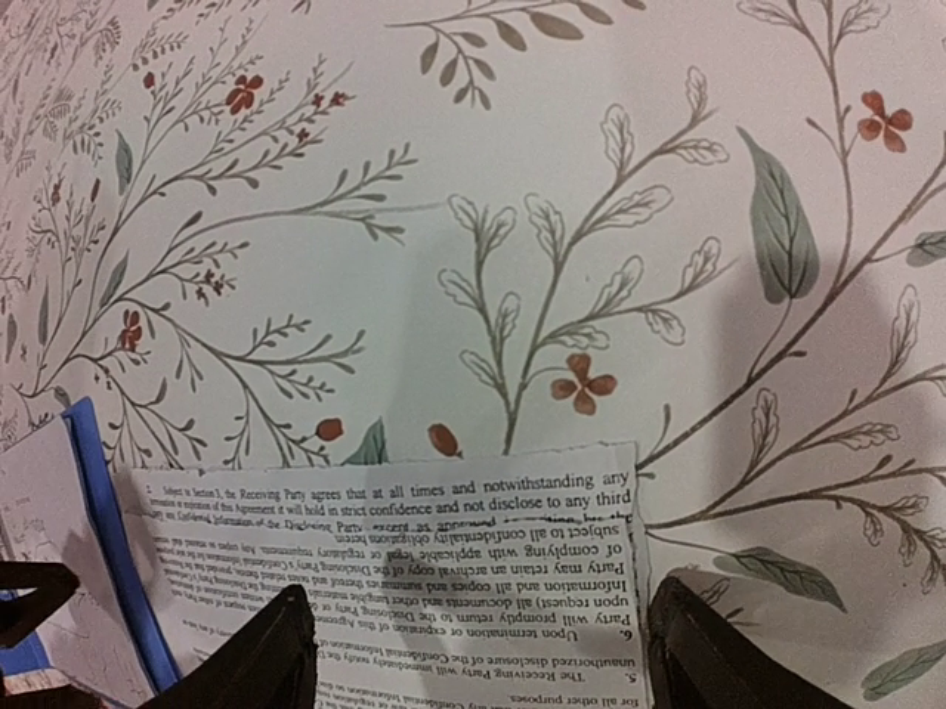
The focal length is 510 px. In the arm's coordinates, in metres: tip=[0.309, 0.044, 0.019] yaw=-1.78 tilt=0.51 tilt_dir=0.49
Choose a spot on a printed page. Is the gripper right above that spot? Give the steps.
Printed page: at (467, 584)
Going straight down, the gripper lands at: (502, 581)
Offset right in the picture: about -0.009 m
Offset up in the picture: about -0.002 m
Picture right, in the arm's axes = (cos(yaw), sin(yaw)) = (cos(-1.78), sin(-1.78)) = (-0.208, -0.978)
Picture up, in the arm's axes = (-sin(yaw), cos(yaw)) = (0.978, -0.208)
Move = offset right * picture right + offset up * picture up = -0.009 * (-0.208, -0.978) + (-0.002) * (0.978, -0.208) = (0.000, 0.009) m
New position = tip + move = (0.309, 0.044) + (0.000, 0.009) = (0.309, 0.053) m
Length of the move = sqrt(0.000^2 + 0.009^2) = 0.009 m
Lined up (within 0.02 m)? 0.009 < 0.02, so yes
